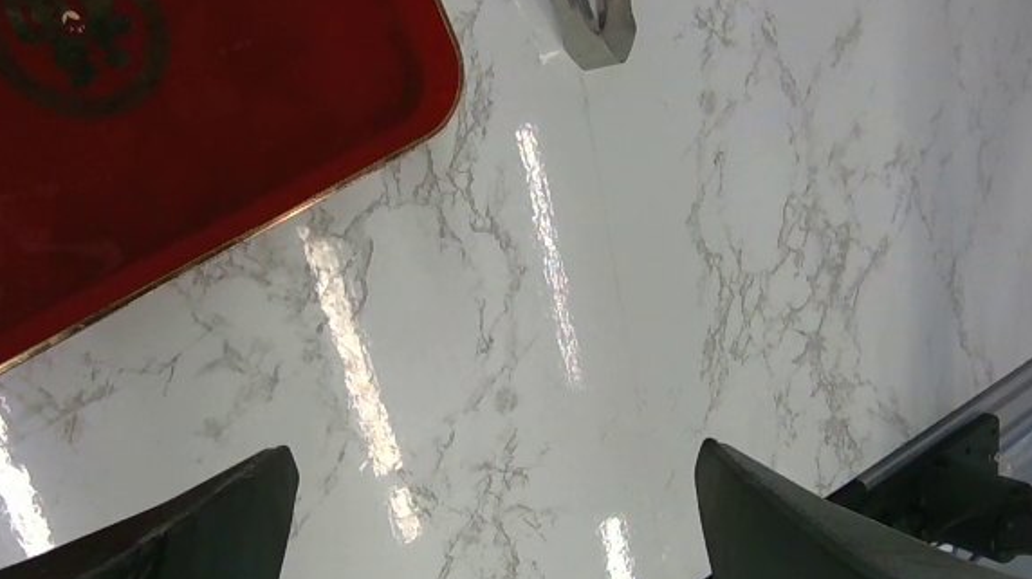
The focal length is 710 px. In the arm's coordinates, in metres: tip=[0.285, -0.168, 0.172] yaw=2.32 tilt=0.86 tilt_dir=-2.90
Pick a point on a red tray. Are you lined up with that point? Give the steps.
Red tray: at (134, 98)
Spot straight below the gripper: (298, 363)
Error right in the picture ~ -0.054 m
Error up in the picture ~ 0.098 m
Picture right, in the arm's axes = (cos(yaw), sin(yaw)) = (cos(2.32), sin(2.32)) = (-0.681, 0.732)
Picture up, in the arm's axes = (-sin(yaw), cos(yaw)) = (-0.732, -0.681)
Move = error right * picture right + error up * picture up = -0.054 * (-0.681, 0.732) + 0.098 * (-0.732, -0.681) = (-0.035, -0.106) m
Target = tip + move = (0.285, -0.168) + (-0.035, -0.106) = (0.250, -0.274) m
Distance to move = sqrt((-0.035)**2 + (-0.106)**2) = 0.112 m
Lined up (within 0.02 m)? 0.112 >= 0.02, so no
